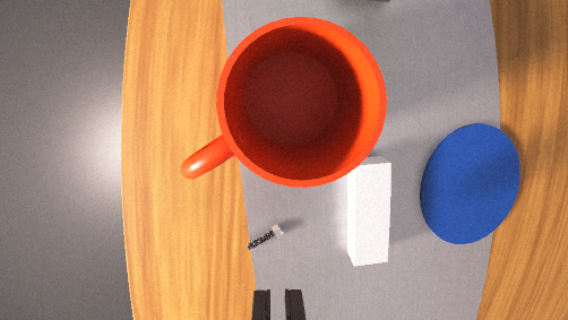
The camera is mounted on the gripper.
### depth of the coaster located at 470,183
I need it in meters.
About 0.233 m.

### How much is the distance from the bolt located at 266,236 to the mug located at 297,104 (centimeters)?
Around 9.6 cm, point to point.

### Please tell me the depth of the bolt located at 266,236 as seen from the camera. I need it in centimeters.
Looks like 23.4 cm.

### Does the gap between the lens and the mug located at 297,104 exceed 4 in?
yes

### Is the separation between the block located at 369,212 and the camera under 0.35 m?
yes

